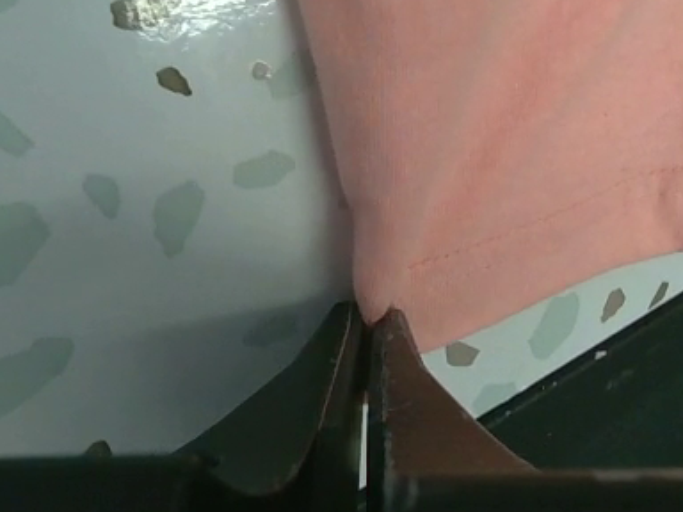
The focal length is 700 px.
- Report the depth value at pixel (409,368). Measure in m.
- Estimated at 0.104 metres.
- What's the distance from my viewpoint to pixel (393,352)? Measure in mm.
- Close to 111 millimetres.
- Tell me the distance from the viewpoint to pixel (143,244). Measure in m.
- Pixel (143,244) sits about 0.124 metres away.
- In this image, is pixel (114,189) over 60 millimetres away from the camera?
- Yep.
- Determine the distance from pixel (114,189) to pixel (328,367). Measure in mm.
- It's about 46 millimetres.
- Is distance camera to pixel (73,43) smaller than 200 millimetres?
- Yep.
